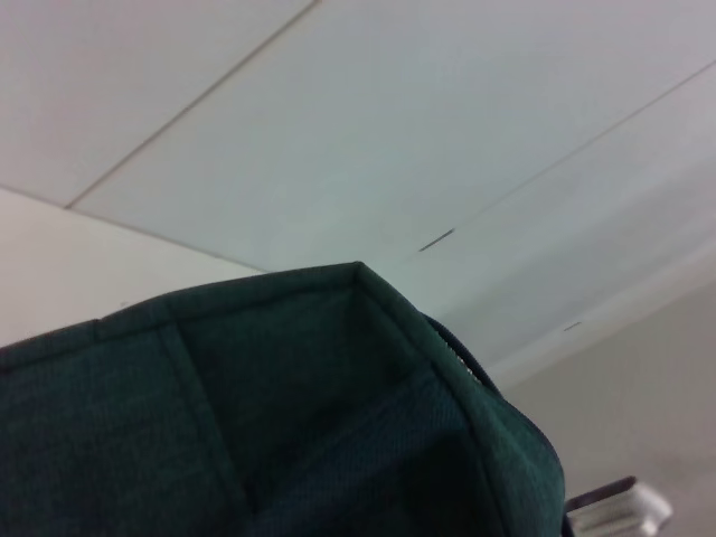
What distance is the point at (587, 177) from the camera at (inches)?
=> 28.3 in
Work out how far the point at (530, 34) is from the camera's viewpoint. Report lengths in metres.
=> 0.467 m
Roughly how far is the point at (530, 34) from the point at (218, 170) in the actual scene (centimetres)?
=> 23.3 cm
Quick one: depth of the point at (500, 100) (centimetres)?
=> 52.4 cm
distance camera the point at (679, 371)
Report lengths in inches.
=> 58.2 in
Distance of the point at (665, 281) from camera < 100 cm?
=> Nope
